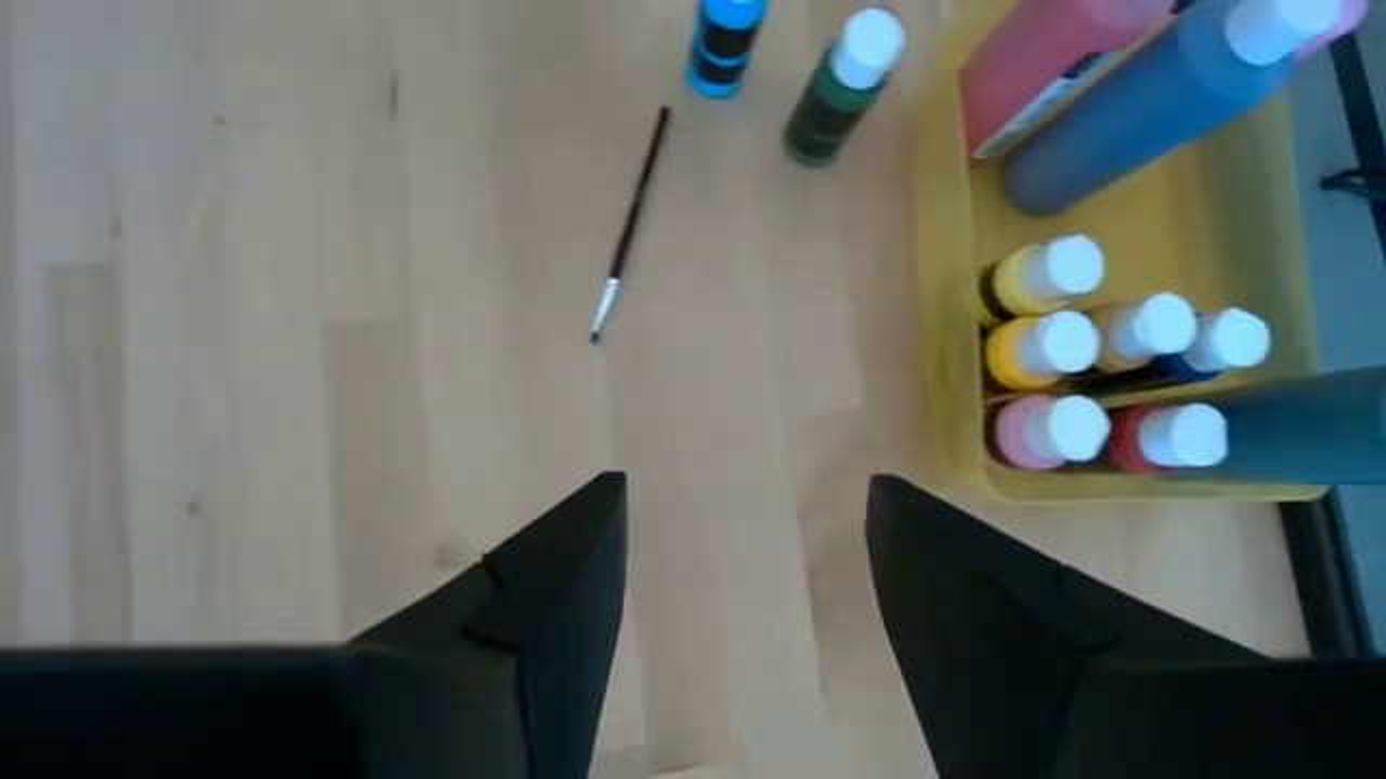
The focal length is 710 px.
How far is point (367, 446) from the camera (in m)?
0.353
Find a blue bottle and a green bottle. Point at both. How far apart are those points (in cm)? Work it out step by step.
Blue bottle: pixel (1215, 63), depth ≈ 27.9 cm
Green bottle: pixel (858, 61), depth ≈ 31.0 cm
Offset in the image plane ≈ 13.6 cm
Depth offset = 31.0 − 27.9 = 3.1 cm
Total distance = √(offset in the image plane² + depth offset²) = √(13.6² + 3.1²) = 13.9 cm
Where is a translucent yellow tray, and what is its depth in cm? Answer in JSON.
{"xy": [1196, 223], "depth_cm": 42.4}
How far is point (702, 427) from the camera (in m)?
0.375
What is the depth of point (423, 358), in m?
0.362
